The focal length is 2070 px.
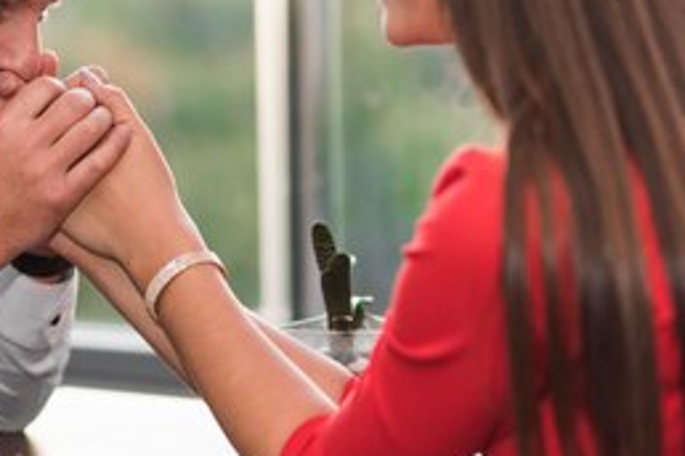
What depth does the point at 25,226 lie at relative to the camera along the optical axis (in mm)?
1764

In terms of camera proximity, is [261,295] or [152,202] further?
[261,295]

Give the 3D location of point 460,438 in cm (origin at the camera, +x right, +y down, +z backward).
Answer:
(8, 14, -137)

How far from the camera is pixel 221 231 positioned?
352 cm

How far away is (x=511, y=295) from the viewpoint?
1248mm

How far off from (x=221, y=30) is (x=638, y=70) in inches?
87.9

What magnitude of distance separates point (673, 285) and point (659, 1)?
0.18m

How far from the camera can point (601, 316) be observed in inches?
49.0

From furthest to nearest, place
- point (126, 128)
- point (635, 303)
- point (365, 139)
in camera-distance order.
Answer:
point (365, 139) → point (126, 128) → point (635, 303)

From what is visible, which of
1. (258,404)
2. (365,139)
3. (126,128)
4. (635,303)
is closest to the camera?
(635,303)

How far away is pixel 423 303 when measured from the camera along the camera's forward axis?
4.26 feet

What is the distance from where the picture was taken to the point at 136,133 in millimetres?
1822

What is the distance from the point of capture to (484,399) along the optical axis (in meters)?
1.34

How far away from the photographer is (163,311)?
161cm

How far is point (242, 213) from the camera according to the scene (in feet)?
11.4

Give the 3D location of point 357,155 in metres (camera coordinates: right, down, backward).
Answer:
(0.02, -0.12, -3.40)

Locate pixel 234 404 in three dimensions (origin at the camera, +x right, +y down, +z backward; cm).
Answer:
(-8, 13, -152)

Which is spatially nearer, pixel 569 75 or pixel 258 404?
pixel 569 75

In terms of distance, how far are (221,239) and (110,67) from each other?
376 millimetres

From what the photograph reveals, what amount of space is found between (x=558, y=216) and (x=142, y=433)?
74cm

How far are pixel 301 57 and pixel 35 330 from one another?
57.8 inches

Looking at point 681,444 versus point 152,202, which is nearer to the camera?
point 681,444

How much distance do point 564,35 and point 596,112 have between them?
53mm
